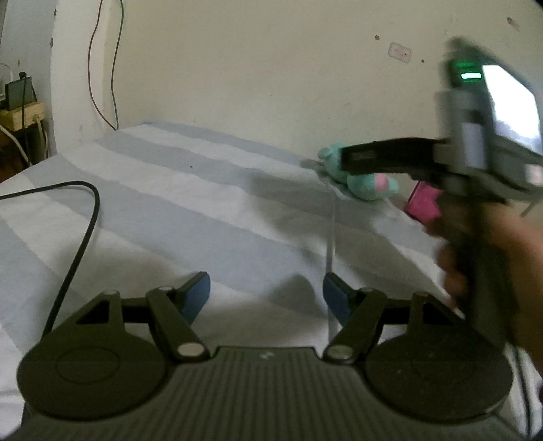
5 in: is the spot at pixel column 236, row 367 farther than that from the camera? Reply YES or NO.
Answer: NO
Say which is more distant from the camera: the spot at pixel column 93, row 292 or the spot at pixel column 317, row 404. Tell me briefly.
Answer: The spot at pixel column 93, row 292 is the more distant one.
How far away from the viewer does the spot at pixel column 222, row 319 sit? No need to be exact. Tell me briefly.
Answer: Somewhere near 5 in.
Identify whichever of the spot at pixel column 416, row 103 and the spot at pixel column 64, row 254 lies farther from the camera. Tell me briefly.
Answer: The spot at pixel column 416, row 103.
